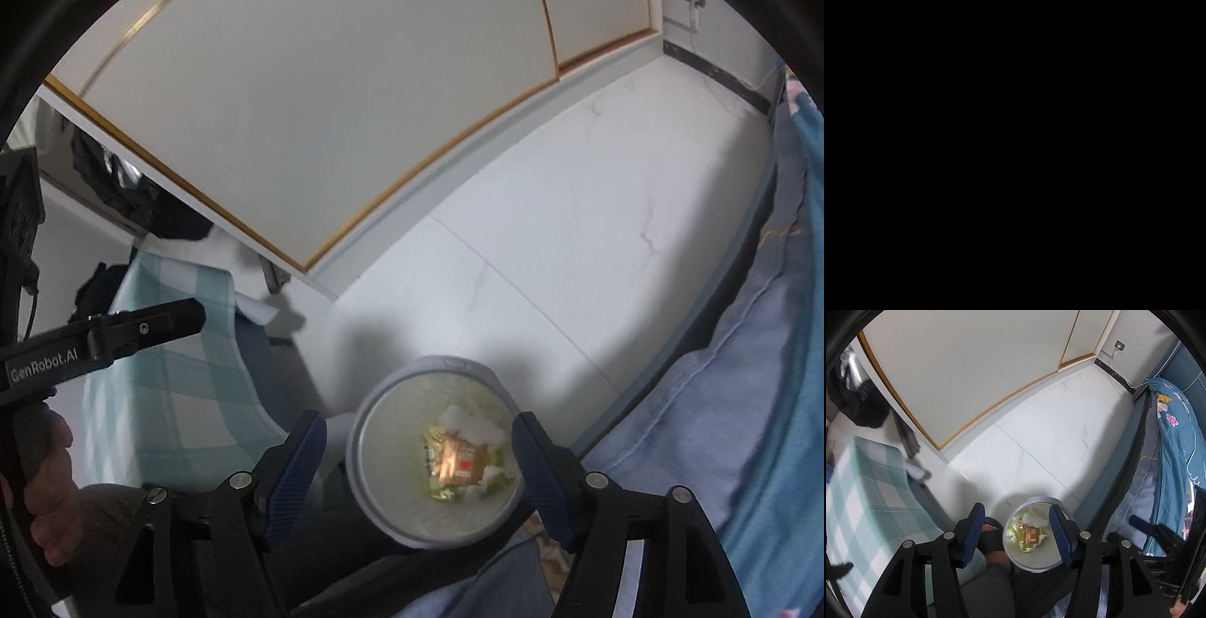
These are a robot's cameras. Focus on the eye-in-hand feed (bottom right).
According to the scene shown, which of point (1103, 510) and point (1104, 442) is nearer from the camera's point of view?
point (1103, 510)

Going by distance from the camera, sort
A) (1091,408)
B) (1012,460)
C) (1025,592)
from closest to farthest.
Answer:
(1025,592)
(1012,460)
(1091,408)

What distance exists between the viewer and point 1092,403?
0.84 m

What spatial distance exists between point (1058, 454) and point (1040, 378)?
1.430 ft

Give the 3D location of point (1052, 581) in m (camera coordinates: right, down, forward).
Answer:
(0.092, 0.276, 0.281)

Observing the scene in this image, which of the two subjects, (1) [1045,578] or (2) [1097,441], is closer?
(1) [1045,578]

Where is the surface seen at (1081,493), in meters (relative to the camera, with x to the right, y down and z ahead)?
(0.316, 0.106, 0.647)

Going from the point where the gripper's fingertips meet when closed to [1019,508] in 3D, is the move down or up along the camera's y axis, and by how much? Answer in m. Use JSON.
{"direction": "down", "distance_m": 0.059}

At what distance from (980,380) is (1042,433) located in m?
0.41

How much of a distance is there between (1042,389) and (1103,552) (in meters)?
0.95

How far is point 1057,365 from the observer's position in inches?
26.77

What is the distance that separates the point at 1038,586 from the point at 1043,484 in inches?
17.11

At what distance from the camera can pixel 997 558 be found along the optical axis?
41.1 centimetres

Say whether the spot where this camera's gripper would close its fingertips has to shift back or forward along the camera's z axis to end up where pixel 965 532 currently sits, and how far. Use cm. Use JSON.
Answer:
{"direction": "back", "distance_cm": 4.8}

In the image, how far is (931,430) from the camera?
42.0 centimetres

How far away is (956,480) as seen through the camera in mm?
620

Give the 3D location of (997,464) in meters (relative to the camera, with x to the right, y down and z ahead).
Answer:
(-0.079, -0.036, 0.656)

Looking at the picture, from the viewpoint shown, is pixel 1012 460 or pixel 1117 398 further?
pixel 1117 398

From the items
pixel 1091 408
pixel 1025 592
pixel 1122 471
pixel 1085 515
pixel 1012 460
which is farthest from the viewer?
pixel 1091 408

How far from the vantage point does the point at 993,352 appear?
342 millimetres

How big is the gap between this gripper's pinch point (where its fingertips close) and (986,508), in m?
0.50

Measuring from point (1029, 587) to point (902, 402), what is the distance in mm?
603

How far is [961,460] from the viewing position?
647 mm

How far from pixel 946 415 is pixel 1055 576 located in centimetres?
58.0

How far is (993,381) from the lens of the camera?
18.26 inches

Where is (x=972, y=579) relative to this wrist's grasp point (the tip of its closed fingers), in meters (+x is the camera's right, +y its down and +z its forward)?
(-0.088, 0.191, 0.106)

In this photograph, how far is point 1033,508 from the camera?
50.0cm
